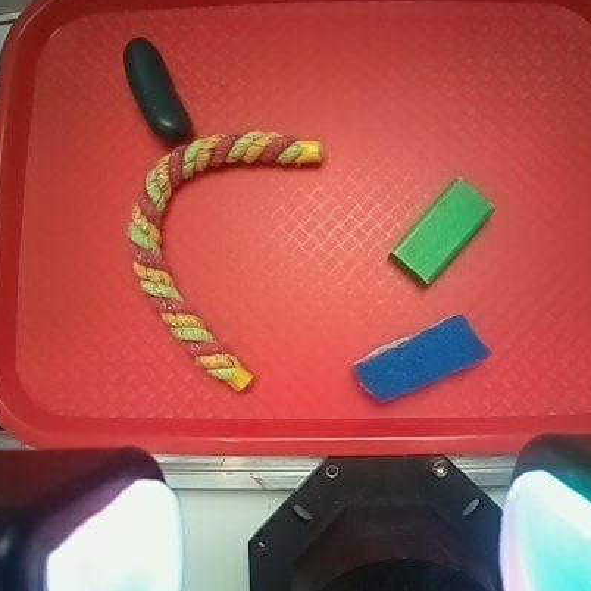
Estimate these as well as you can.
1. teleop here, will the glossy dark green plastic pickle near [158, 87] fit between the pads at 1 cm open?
Nope.
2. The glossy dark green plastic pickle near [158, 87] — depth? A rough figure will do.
That's 29 cm.
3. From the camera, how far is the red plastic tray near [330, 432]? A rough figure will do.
Roughly 28 cm.
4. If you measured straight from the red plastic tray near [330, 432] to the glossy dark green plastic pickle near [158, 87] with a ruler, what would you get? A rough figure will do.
Just about 23 cm.
